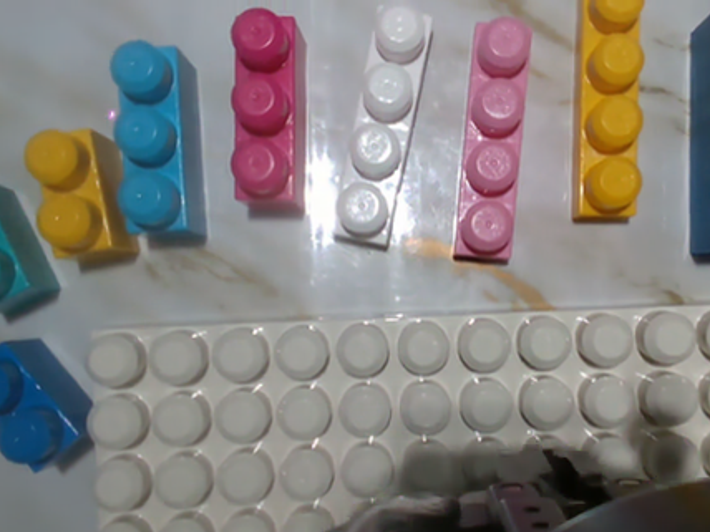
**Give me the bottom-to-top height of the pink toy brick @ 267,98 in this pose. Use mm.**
58

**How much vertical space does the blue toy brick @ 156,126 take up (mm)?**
57

